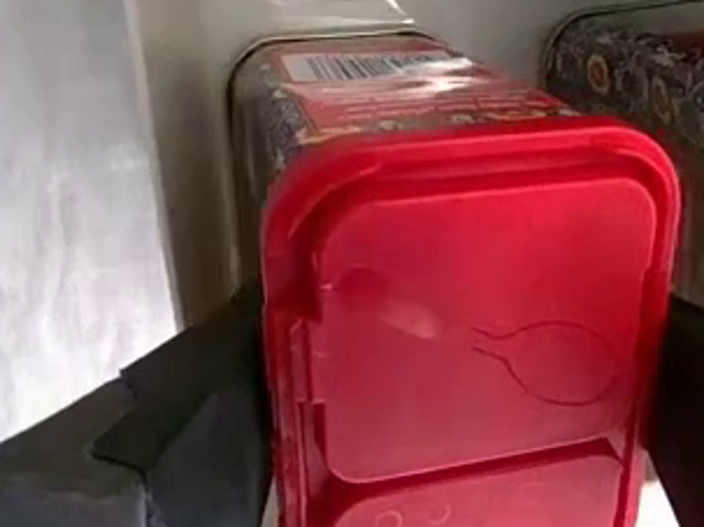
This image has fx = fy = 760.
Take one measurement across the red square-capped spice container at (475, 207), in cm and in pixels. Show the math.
Physical size ≈ 4.5 cm
Opposite edges: (265, 327), (666, 299)
Apparent size = √((666 - 265)² + (327 - 299)²) = 402 px
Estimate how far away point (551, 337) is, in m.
0.084
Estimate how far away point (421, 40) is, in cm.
14.5
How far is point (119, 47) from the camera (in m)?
0.149
